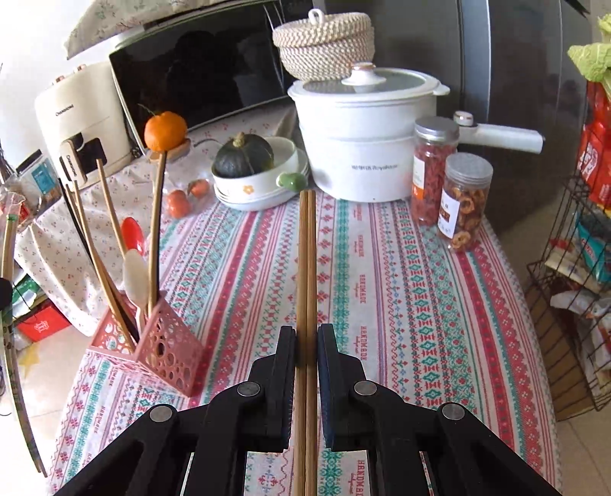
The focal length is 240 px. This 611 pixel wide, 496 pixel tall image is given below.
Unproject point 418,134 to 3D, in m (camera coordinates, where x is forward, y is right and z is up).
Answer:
(0.308, 0.140, 0.152)

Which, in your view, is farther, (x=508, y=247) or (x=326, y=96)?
(x=508, y=247)

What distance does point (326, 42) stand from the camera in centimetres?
32.7

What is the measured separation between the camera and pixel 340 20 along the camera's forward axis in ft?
1.020

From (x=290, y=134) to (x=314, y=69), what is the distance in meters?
0.299

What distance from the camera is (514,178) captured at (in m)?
0.589

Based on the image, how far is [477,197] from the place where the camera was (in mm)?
277

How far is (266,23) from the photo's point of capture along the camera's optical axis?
0.448 m

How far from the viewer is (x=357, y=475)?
18.4 centimetres

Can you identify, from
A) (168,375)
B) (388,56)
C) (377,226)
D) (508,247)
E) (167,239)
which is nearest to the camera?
(168,375)

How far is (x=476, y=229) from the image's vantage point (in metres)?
0.317

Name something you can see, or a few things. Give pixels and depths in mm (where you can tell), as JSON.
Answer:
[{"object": "wire rack", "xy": [573, 290]}, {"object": "white pot", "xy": [363, 141], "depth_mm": 350}, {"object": "dark squash", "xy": [243, 158], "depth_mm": 429}, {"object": "pink perforated utensil holder", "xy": [160, 347], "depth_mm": 227}, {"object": "red spoon", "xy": [133, 233], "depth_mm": 227}, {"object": "woven basket", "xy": [325, 42], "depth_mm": 330}]

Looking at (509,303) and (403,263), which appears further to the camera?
(403,263)

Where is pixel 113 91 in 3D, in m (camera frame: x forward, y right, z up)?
(0.476, -0.477, 0.407)

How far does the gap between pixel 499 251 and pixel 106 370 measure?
575 mm

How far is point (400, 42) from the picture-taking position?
0.511 m

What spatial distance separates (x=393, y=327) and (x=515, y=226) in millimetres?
761

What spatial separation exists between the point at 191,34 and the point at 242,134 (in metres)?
0.284
